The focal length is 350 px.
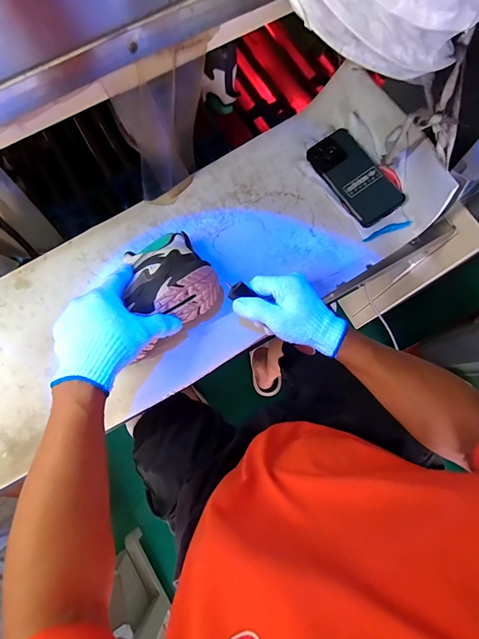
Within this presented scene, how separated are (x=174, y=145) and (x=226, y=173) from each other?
4.19 inches

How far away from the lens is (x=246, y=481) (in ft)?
1.465

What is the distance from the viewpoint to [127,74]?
387mm

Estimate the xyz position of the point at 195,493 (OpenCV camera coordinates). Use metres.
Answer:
(-0.073, 0.284, 0.566)

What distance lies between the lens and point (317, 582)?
229 mm

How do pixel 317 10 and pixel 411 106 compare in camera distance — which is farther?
pixel 411 106

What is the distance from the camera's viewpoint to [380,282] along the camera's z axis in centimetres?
77.5

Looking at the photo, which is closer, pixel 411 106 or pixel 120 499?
pixel 411 106

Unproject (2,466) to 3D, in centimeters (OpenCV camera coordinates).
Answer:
(-34.0, 21.1, 49.8)

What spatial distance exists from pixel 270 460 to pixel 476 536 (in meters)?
0.280

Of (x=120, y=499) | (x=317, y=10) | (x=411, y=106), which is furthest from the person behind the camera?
(x=120, y=499)

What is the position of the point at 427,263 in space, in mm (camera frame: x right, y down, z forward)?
(360, -108, 664)

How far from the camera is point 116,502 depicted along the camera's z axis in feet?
3.656

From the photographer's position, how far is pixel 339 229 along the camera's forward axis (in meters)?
0.560

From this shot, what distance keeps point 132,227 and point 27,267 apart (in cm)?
18.1

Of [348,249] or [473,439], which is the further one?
[348,249]

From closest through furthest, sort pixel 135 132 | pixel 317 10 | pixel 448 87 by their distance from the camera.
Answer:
1. pixel 317 10
2. pixel 448 87
3. pixel 135 132

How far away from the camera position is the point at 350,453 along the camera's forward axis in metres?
0.449

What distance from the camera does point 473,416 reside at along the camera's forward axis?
0.410m

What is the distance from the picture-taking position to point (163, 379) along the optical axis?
52.2 cm

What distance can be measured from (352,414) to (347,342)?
0.206m

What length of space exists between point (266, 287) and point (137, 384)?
0.791ft

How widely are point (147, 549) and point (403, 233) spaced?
115.4 cm
